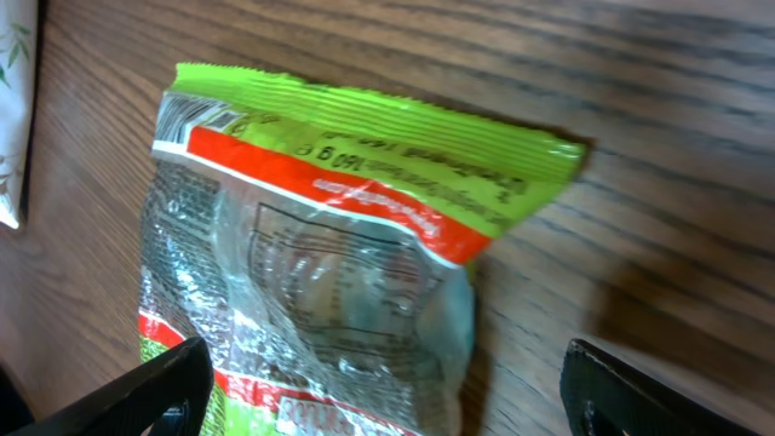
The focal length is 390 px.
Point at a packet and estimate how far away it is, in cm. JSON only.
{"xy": [332, 195], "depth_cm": 9.4}
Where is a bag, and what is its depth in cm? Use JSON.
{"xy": [22, 61], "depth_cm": 22.5}
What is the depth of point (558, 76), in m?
0.10
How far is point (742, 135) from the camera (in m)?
0.08
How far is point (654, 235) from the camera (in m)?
0.09
